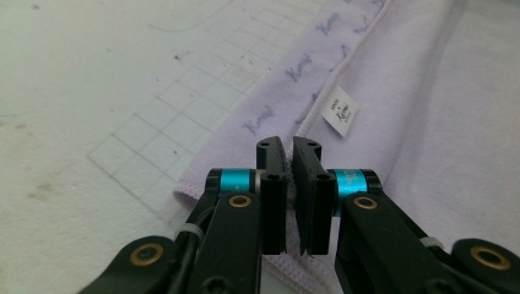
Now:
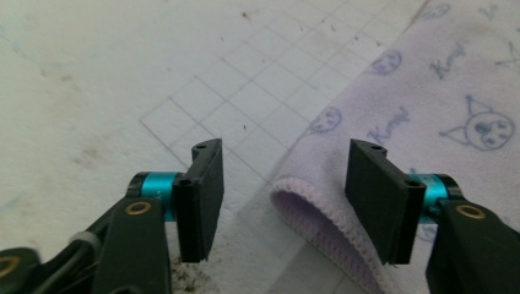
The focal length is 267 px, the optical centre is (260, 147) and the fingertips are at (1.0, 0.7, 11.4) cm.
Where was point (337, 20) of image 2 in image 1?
[254, 55]
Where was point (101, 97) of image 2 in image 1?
[52, 139]
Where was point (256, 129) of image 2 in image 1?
[185, 153]
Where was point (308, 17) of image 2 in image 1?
[230, 55]
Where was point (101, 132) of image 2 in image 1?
[53, 169]
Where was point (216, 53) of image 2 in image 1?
[152, 92]
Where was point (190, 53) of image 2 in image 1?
[130, 94]
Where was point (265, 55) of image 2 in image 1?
[193, 90]
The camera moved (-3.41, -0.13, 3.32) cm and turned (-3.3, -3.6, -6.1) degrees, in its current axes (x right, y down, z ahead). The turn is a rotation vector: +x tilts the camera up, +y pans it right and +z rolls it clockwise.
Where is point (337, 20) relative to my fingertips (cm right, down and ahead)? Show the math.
In image 1: (254, 55)
Lens distortion: small
With the camera's turn undone = (254, 55) rotated by (3.3, 3.6, 6.1) degrees = (282, 38)
Shift in x = 282 − 337 = -55 px
Pixels from centre = 282 − 260 = 22 px
Depth = (focal length × move right − pixels from centre × move ahead) / shift = (267 × (-3.41) − 22 × 3.32) / (-55) = (-910.47 − 73.04) / (-55) = -983.51 / (-55) = 17.9 cm
Right of the camera = (x − centre x) × depth / focal length = (337 − 260) × 17.9 / 267 = 5.2 cm
Down from the camera = (y − centre y) × depth / focal length = (20 − 147) × 17.9 / 267 = -8.5 cm
From the fingertips = (right, down, depth) − fingertips = (5.2, -8.5, 17.9) − (1.0, 0.7, 11.4) = (4.2, -9.2, 6.5) cm
Between the fingers? no
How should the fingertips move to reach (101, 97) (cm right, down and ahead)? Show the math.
In image 1: (52, 139)
Lens distortion: small
With the camera's turn undone = (52, 139) rotated by (3.3, 3.6, 6.1) degrees = (79, 104)
Shift in x = 79 − 101 = -22 px
Pixels from centre = 79 − 260 = -181 px
Depth = (focal length × move right − pixels from centre × move ahead) / shift = (267 × (-3.41) − (-181) × 3.32) / (-22) = (-910.47 − (-600.92)) / (-22) = -309.55 / (-22) = 14.1 cm
Right of the camera = (x − centre x) × depth / focal length = (101 − 260) × 14.1 / 267 = -8.4 cm
Down from the camera = (y − centre y) × depth / focal length = (97 − 147) × 14.1 / 267 = -2.6 cm
From the fingertips = (right, down, depth) − fingertips = (-8.4, -2.6, 14.1) − (1.0, 0.7, 11.4) = (-9.4, -3.3, 2.7) cm
Between the fingers? no
